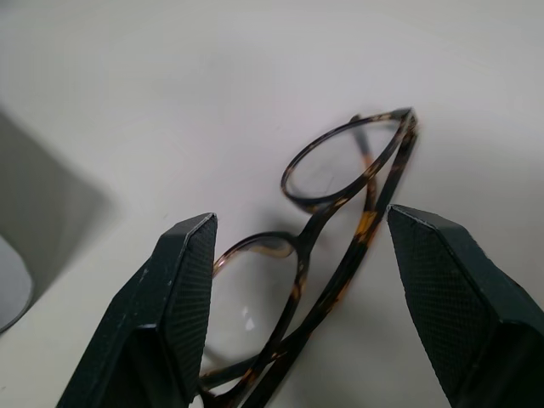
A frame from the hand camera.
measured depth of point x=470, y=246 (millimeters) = 70
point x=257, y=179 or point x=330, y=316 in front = point x=330, y=316
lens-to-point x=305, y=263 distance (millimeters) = 132
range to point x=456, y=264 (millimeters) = 67
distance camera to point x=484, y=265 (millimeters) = 65
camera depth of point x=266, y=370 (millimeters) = 113
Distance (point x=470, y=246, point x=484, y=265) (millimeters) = 6
